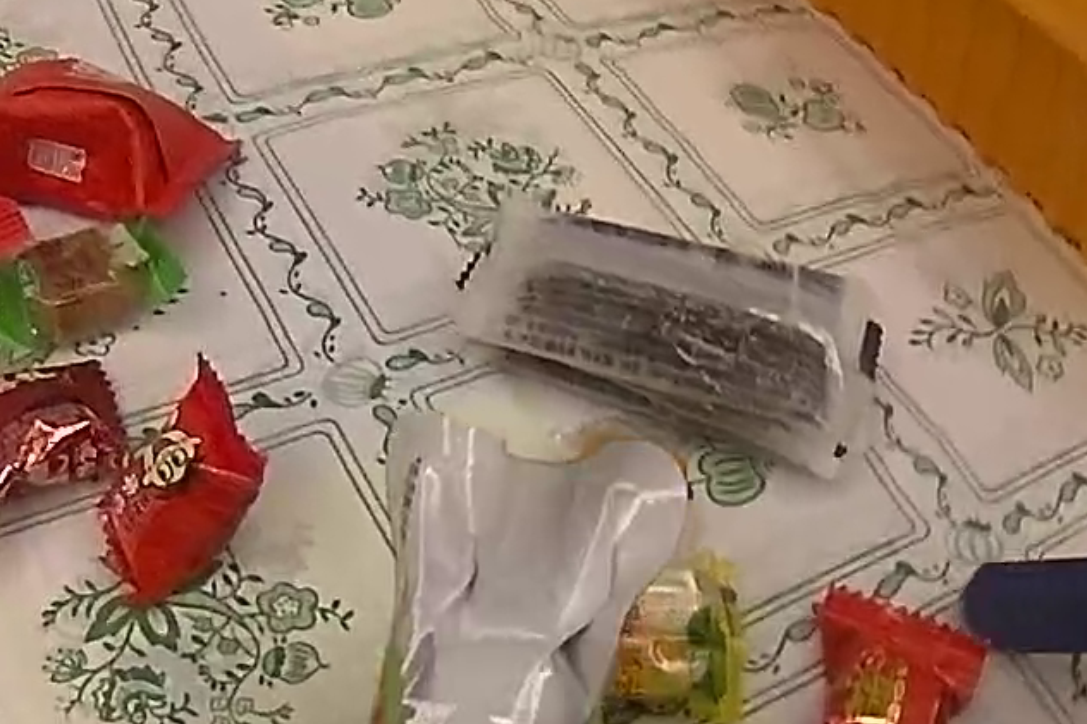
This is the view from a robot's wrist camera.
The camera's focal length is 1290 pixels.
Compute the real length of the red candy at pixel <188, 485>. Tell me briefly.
close to 0.034 meters
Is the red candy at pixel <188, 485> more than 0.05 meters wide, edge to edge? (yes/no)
No.
